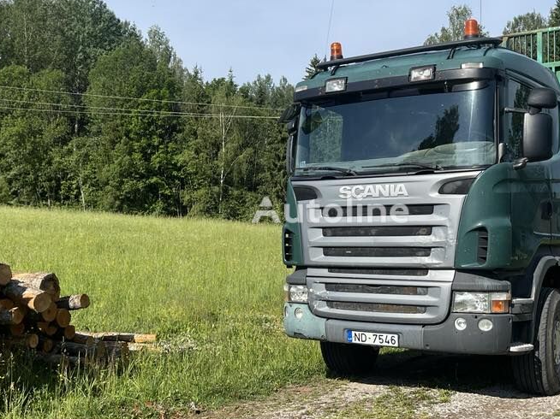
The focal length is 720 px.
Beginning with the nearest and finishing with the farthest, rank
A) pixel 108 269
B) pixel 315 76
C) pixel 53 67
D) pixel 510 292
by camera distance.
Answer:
1. pixel 510 292
2. pixel 315 76
3. pixel 108 269
4. pixel 53 67

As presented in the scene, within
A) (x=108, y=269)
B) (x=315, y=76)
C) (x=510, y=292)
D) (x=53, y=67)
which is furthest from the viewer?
(x=53, y=67)

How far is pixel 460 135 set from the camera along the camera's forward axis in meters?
6.41

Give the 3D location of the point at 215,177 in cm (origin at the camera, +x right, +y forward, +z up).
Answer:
(-512, 5805, 257)

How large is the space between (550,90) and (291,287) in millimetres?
3137

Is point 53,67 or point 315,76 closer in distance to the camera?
point 315,76

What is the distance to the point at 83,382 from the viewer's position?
6.67 meters

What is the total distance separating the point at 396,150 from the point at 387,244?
2.96ft

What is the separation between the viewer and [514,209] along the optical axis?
20.9 feet

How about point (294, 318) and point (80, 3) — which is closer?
point (294, 318)

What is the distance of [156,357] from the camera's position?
7984 millimetres

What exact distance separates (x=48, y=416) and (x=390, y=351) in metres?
4.91

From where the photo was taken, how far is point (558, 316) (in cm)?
715

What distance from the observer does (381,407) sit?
6.49 metres

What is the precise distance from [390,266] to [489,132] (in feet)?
4.95

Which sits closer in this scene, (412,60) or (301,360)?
(412,60)

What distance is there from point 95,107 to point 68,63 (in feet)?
42.4

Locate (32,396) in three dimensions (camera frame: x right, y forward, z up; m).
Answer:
(-2.11, 6.31, -1.60)

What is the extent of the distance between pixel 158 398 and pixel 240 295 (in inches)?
255

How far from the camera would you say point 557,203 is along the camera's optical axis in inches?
285

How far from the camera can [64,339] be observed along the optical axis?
763cm

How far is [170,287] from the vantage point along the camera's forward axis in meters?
13.2

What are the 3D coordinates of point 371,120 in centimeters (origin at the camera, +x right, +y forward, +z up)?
(89, 697, 86)
